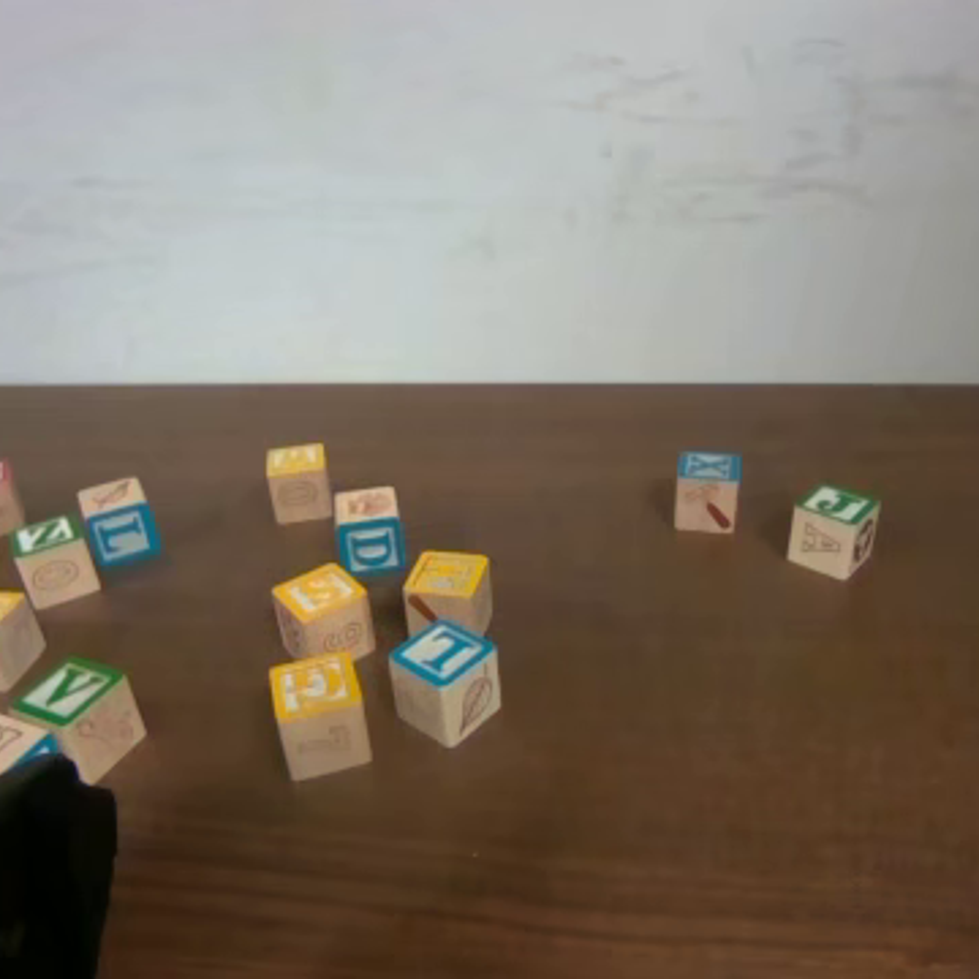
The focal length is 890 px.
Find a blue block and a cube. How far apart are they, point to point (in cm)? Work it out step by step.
Blue block: pixel (123, 534), depth ≈ 44.3 cm
Cube: pixel (444, 662), depth ≈ 32.5 cm
Gap across the image ≈ 17.6 cm
Depth gap = 44.3 − 32.5 = 11.8 cm
Straight-line distance = √(gap across the image² + depth gap²) = √(17.6² + 11.8²) = 21.2 cm
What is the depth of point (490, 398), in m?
0.613
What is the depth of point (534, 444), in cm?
54.7
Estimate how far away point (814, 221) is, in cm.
56.1
